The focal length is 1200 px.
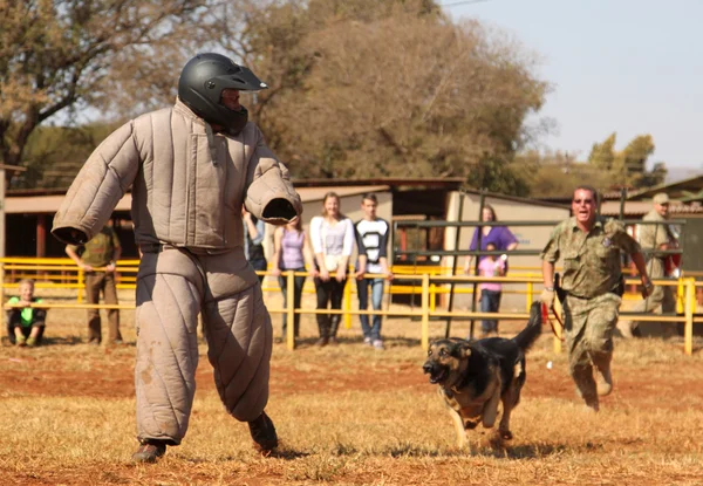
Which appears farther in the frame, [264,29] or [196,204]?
[264,29]

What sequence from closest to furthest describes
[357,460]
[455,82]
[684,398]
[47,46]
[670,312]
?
[357,460], [684,398], [670,312], [47,46], [455,82]

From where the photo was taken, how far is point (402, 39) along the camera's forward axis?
46844 mm

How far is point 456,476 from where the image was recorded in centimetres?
566

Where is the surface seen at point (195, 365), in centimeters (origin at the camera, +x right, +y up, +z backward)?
(-81, -64, -619)

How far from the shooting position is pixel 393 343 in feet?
50.3

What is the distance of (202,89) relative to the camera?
6.09 metres

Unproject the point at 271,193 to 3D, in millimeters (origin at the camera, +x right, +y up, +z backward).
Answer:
(-410, 252, -6113)

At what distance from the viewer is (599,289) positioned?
31.1ft

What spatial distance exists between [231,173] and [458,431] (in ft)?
9.51

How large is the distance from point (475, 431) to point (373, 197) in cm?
576

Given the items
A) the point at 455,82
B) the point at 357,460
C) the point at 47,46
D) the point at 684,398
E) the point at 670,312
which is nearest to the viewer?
the point at 357,460

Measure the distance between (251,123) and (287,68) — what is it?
3980cm

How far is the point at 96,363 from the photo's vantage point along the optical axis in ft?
43.4

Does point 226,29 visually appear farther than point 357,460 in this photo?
Yes

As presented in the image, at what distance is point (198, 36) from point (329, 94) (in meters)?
6.41

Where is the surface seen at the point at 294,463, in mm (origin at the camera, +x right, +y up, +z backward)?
(-283, -1097, -5957)

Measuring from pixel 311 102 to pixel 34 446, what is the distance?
3893cm

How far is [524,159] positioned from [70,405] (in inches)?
1757

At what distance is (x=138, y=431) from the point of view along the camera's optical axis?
6.04 meters

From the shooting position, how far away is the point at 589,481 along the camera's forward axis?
5.56 metres

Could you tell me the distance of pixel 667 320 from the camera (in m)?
14.8

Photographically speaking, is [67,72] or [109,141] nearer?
[109,141]
